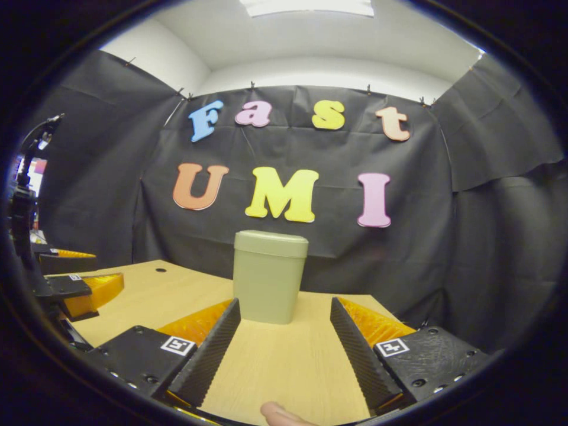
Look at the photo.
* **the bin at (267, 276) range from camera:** 46.6cm.
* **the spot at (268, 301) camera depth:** 46.6cm.
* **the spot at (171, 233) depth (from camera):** 89.1cm.
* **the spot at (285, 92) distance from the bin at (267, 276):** 124.3cm.
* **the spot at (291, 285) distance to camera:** 47.0cm.
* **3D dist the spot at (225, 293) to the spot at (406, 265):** 82.2cm.
